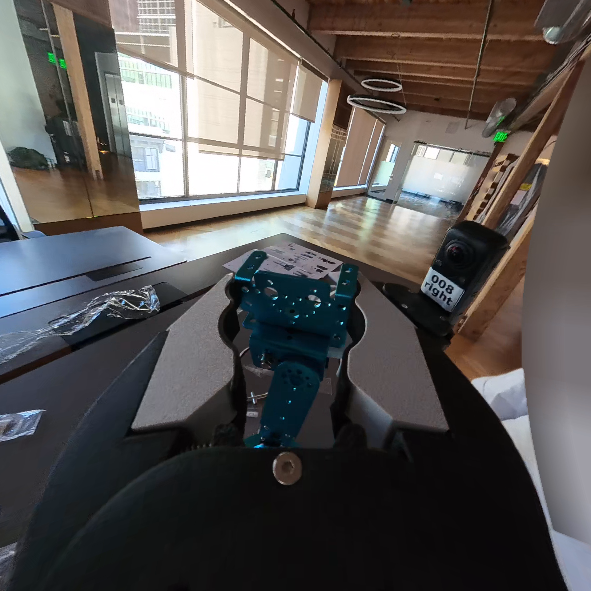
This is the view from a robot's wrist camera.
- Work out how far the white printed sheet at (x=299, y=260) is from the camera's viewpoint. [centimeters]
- Around 98.1 cm.
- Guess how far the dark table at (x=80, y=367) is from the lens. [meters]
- I'd estimate 0.424 m.
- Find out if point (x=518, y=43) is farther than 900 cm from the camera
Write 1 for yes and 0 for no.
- 0
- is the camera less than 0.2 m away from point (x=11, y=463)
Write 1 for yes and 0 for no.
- 0
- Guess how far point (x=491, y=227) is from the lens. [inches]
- About 159.6 in from the camera.
